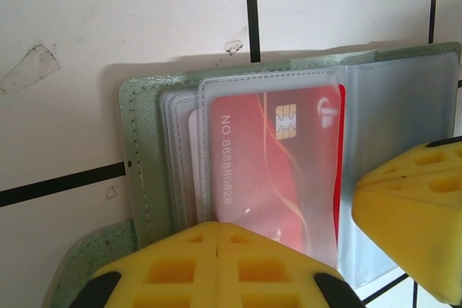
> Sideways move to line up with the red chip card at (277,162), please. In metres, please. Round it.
Roughly 0.02 m to the right.
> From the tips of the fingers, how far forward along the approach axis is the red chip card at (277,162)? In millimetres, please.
16 mm more.
